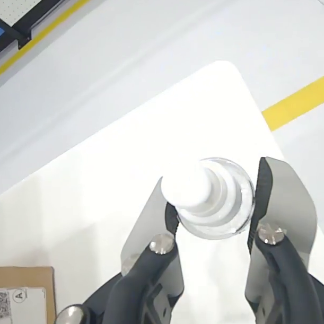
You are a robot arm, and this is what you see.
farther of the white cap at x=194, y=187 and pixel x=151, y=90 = Pixel x=151, y=90
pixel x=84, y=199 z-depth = 36 centimetres
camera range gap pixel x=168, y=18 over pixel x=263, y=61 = 44 centimetres
